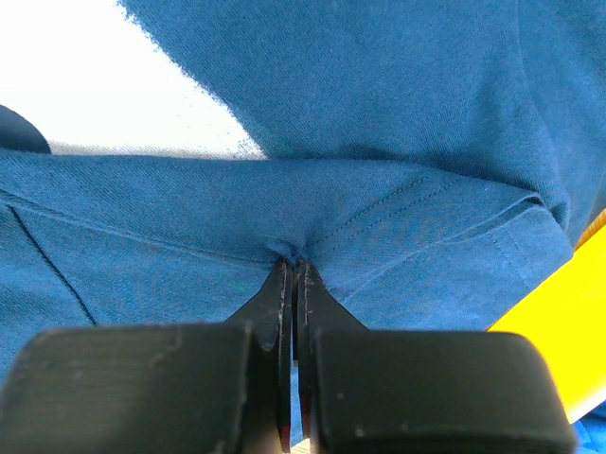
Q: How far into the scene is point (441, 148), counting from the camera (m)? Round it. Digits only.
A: 0.14
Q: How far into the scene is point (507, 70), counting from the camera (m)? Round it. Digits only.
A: 0.13
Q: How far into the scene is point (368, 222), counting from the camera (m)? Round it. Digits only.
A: 0.14
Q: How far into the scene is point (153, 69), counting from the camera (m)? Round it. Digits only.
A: 0.10
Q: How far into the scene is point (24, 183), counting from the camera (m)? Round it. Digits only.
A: 0.10
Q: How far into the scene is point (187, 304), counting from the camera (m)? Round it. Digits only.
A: 0.14
